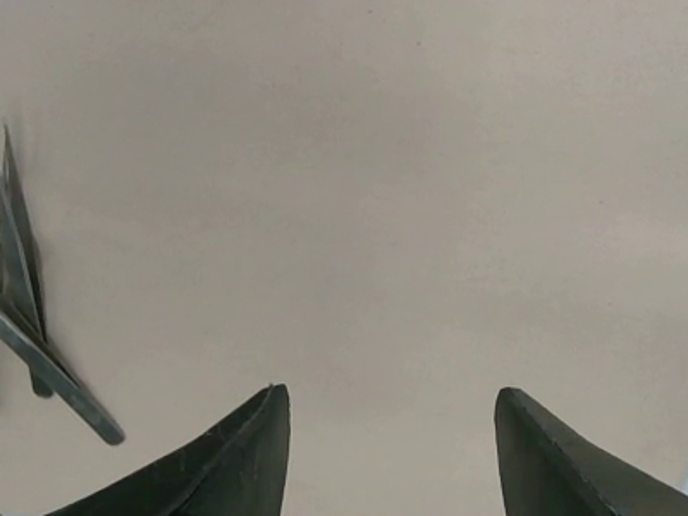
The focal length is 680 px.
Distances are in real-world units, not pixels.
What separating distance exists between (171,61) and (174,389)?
14.3 centimetres

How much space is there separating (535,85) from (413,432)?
16.0cm

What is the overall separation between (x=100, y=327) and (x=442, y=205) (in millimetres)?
162

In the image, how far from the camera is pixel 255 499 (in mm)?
112

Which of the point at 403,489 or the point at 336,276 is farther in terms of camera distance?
the point at 403,489

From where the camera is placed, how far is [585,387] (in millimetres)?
292

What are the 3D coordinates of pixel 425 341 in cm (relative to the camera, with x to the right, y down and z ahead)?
(3.6, 3.7, 29.5)

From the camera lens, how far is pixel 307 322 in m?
0.299

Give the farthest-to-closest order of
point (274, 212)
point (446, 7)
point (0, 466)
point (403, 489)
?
1. point (0, 466)
2. point (403, 489)
3. point (274, 212)
4. point (446, 7)

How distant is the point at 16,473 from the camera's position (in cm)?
33.9

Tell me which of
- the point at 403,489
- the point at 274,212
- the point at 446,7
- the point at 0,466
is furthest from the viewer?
the point at 0,466

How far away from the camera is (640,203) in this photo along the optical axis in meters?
0.270

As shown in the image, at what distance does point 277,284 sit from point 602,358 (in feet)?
0.479

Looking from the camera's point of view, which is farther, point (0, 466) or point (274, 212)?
point (0, 466)

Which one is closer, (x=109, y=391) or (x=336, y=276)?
(x=336, y=276)

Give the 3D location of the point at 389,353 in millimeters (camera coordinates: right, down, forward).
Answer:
(20, 43, 298)

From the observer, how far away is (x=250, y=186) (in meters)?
0.287

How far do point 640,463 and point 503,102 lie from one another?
6.95 inches

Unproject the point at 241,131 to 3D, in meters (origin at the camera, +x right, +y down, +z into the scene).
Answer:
(-0.041, -0.050, 0.282)

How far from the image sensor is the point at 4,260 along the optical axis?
30.4cm

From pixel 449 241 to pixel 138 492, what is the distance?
21.1cm

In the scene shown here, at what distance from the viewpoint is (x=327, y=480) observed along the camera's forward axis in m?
0.319

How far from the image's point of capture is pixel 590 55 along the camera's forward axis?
0.850 ft
